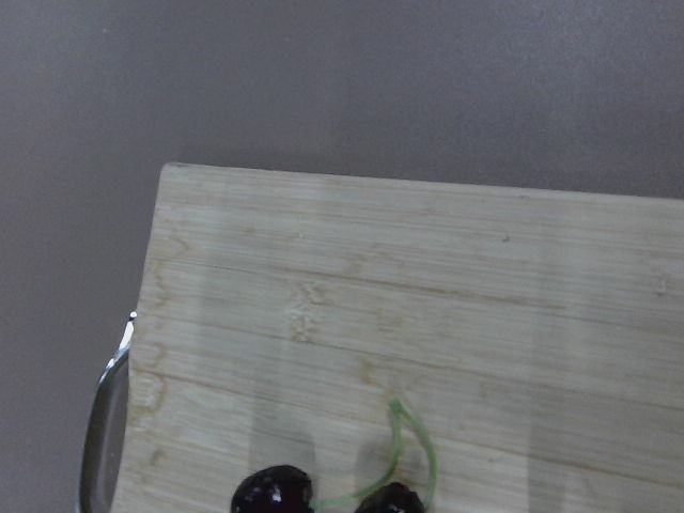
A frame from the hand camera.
[INFO] the point at (537,133) depth estimate (millimetres): 187
[INFO] farther-by the point at (81,275) vs the point at (437,288) (millimetres): 59
[INFO] the point at (637,403) depth value (millimetres): 153
[INFO] camera-nearest of the point at (103,353) and the point at (640,18): point at (640,18)
[INFO] dist the point at (81,275) to the point at (437,288) (millimetres): 167
